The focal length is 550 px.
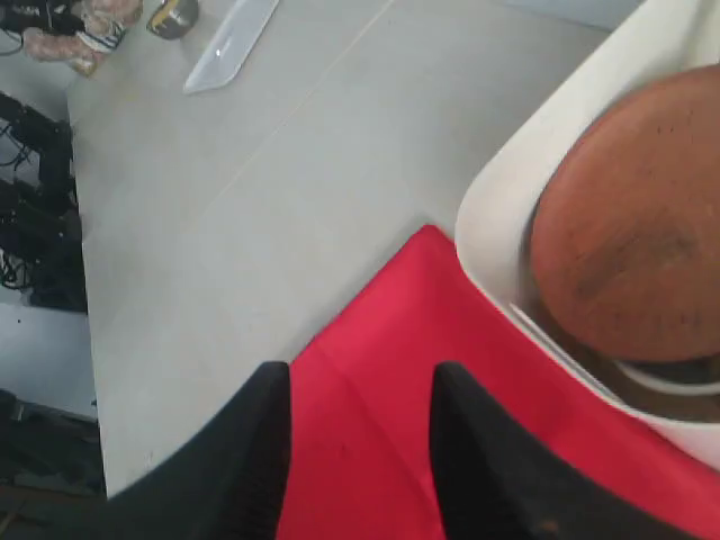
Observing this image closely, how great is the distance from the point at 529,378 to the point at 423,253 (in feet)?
0.469

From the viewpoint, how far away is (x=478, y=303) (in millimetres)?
419

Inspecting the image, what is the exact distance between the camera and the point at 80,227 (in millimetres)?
1058

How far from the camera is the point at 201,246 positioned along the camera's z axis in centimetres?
74.4

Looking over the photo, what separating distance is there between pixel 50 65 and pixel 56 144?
44.6cm

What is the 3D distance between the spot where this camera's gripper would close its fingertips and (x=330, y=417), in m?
0.355

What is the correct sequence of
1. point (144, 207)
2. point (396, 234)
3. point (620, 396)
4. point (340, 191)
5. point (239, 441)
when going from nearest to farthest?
point (239, 441) < point (620, 396) < point (396, 234) < point (340, 191) < point (144, 207)

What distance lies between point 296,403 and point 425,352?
13.4 centimetres

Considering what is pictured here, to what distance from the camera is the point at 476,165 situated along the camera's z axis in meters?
0.506

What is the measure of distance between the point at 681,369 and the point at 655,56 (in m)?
0.170

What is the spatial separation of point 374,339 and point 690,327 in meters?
0.263

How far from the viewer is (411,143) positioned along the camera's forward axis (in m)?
0.579

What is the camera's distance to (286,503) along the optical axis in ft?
1.467

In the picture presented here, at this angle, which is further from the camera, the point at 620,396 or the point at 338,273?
the point at 338,273

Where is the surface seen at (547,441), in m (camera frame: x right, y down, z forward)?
(0.116, 0.119, 0.343)

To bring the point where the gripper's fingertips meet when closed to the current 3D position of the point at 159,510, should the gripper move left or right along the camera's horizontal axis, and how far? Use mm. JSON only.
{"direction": "left", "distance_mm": 25}

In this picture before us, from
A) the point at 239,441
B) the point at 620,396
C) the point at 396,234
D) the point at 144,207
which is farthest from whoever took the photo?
the point at 144,207

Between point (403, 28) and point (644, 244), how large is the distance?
0.509 meters

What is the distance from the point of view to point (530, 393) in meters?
0.364

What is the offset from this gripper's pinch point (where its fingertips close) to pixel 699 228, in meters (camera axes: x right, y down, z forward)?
(0.154, -0.043, 0.135)

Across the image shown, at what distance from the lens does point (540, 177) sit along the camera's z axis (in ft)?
1.060

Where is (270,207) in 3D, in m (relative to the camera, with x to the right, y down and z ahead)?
(-0.108, -0.051, 0.686)

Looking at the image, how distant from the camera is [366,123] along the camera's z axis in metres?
0.647

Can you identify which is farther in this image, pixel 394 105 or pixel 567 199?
pixel 394 105

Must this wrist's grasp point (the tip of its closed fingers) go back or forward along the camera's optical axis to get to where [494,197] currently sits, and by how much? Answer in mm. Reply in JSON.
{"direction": "forward", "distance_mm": 194}

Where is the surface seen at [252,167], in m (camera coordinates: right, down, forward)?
(-0.145, -0.112, 0.761)

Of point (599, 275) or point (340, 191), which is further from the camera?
point (340, 191)
